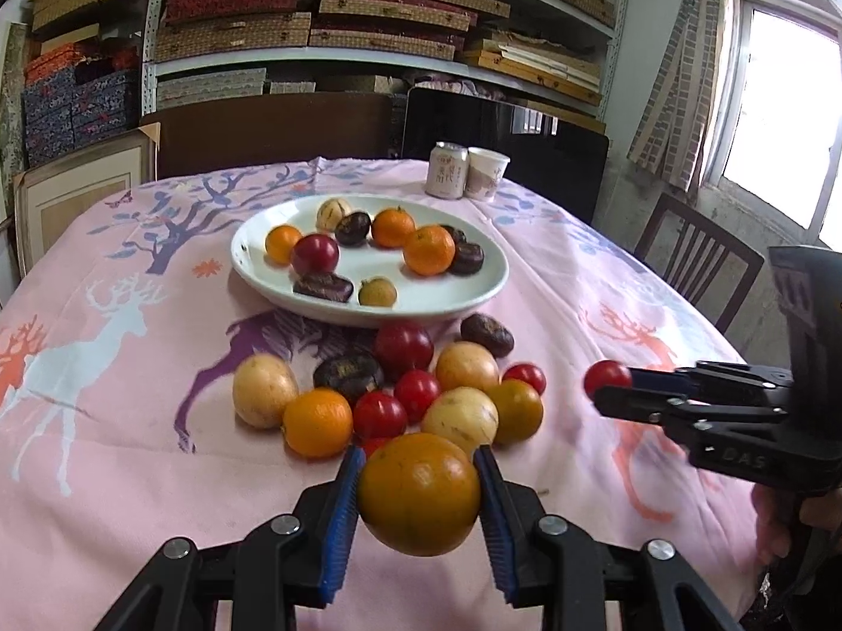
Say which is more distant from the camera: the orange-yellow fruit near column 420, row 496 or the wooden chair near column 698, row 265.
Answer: The wooden chair
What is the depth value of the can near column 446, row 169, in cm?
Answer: About 53.3 centimeters
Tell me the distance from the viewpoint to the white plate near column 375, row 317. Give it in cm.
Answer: About 24.1 centimeters
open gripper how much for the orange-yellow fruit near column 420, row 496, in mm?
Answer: About 36 millimeters
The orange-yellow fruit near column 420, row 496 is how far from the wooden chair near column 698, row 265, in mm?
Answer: About 1055 millimeters
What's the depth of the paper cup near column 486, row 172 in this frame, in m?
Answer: About 0.544 meters
